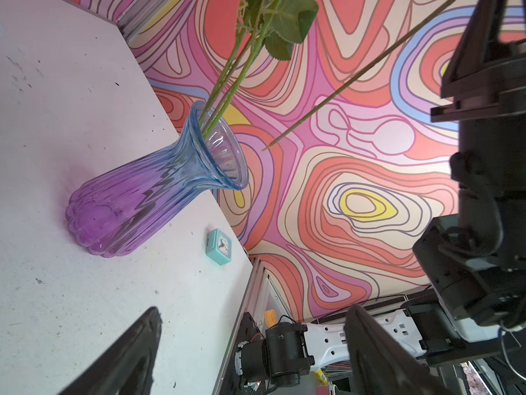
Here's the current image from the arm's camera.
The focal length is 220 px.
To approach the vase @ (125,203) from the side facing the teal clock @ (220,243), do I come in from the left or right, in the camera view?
right

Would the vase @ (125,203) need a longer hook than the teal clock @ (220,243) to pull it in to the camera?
no

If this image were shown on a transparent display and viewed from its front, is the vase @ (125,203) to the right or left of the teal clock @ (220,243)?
left

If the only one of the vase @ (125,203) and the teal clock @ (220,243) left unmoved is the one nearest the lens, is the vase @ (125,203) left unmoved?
yes

